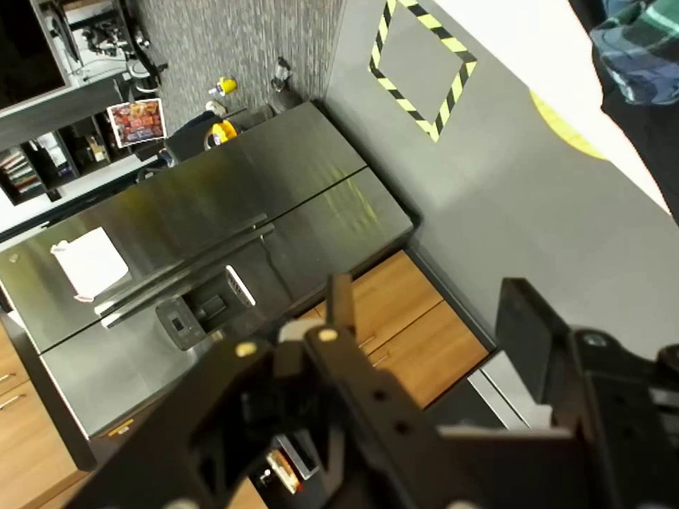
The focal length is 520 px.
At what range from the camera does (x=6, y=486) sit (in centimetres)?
198.3

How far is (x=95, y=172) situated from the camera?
5792mm

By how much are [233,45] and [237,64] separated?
0.444 feet

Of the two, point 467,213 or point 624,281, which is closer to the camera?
point 624,281

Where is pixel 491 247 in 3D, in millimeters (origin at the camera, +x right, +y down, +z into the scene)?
(708, -35, 2416)

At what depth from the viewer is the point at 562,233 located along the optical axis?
6.680ft

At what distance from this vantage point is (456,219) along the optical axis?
252.4 centimetres

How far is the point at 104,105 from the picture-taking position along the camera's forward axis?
4916 mm

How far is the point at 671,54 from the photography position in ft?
1.15

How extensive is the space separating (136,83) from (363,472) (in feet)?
18.45

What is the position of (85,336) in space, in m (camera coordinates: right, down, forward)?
(-0.990, 0.319, 2.022)

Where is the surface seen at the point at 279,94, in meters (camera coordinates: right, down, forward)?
(-0.360, -0.966, 3.123)

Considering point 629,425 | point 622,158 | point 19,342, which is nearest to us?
point 629,425

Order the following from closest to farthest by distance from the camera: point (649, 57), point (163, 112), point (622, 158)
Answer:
point (649, 57) → point (622, 158) → point (163, 112)

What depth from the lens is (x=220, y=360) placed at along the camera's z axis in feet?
0.36

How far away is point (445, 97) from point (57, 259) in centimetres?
173.3

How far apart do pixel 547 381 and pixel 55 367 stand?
2.18 metres

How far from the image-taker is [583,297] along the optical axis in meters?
2.13

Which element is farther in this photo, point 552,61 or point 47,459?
point 47,459

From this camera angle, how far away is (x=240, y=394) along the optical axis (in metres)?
0.10

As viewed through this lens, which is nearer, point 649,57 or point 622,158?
point 649,57

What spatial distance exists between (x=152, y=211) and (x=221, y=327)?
0.62m

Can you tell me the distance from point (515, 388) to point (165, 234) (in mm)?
1830
